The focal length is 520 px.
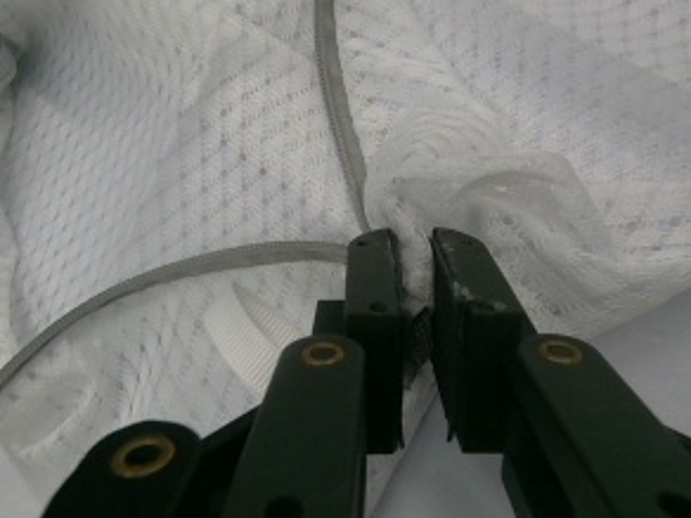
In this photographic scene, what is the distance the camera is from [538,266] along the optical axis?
0.104m

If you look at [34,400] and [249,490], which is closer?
[249,490]

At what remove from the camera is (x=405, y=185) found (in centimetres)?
12.3

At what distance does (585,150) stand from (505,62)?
0.034 metres

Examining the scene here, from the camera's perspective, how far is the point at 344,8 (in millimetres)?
158

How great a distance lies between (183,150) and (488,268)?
11.5 cm

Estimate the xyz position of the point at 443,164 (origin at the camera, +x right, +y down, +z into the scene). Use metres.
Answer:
(0.023, -0.022, 0.119)

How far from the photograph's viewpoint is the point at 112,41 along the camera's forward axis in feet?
0.605

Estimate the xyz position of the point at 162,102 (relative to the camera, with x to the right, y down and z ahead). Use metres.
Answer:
(-0.061, -0.052, 0.176)

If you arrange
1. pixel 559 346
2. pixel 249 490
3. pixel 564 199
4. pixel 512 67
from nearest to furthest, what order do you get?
pixel 249 490
pixel 559 346
pixel 564 199
pixel 512 67

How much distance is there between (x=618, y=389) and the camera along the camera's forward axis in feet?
0.205

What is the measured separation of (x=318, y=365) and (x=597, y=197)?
7.3 cm

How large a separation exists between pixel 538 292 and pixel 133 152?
0.144 meters

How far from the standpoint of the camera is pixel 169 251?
16.5cm

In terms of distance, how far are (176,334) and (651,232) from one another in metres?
0.127

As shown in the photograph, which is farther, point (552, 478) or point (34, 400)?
point (34, 400)

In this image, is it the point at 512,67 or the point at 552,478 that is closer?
the point at 552,478

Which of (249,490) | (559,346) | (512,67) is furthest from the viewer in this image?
(512,67)

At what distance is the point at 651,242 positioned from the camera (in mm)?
99

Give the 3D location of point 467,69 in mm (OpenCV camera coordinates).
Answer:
(35, -53, 142)

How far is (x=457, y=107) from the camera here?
132 mm

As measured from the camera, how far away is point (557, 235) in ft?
0.336
